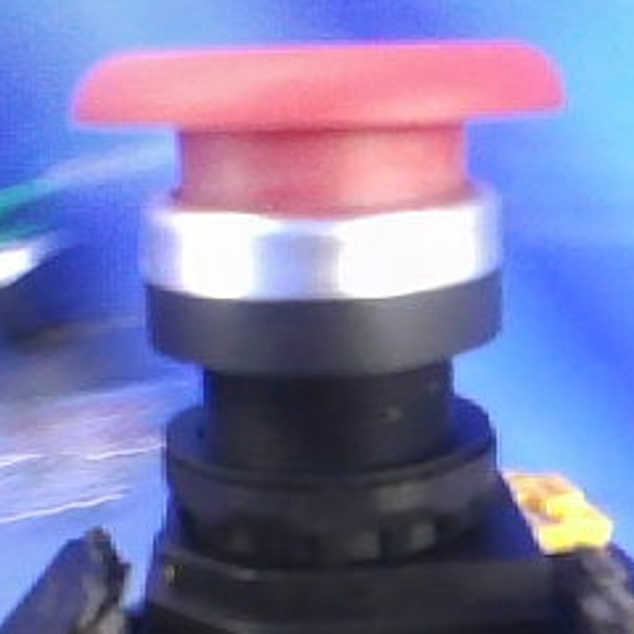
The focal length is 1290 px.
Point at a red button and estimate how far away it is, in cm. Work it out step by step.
Location: (318, 130)
Endpoints: (316, 45), (321, 214)
Apparent size = √((321 − 316)² + (214 − 45)²) = 169 px
Actual size ≈ 1.2 cm
Distance from the camera = focal length × actual size ÷ apparent size = 1290 × 1.2 ÷ 169 = 9.2 cm
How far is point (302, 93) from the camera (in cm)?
9.3
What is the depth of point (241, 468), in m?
0.105
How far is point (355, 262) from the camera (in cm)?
9.6
